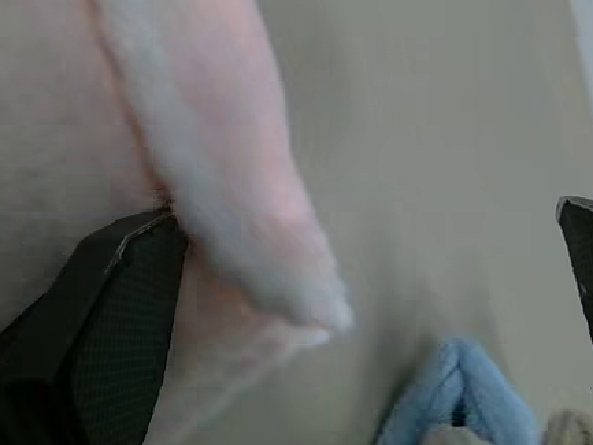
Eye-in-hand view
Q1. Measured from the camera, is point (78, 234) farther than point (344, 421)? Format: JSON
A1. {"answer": false}

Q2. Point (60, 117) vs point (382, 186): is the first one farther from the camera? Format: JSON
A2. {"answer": false}

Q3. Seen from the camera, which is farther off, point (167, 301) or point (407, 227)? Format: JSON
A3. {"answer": "point (407, 227)"}

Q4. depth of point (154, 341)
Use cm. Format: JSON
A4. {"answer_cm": 8.0}

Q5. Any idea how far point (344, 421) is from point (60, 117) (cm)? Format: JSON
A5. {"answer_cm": 10.2}

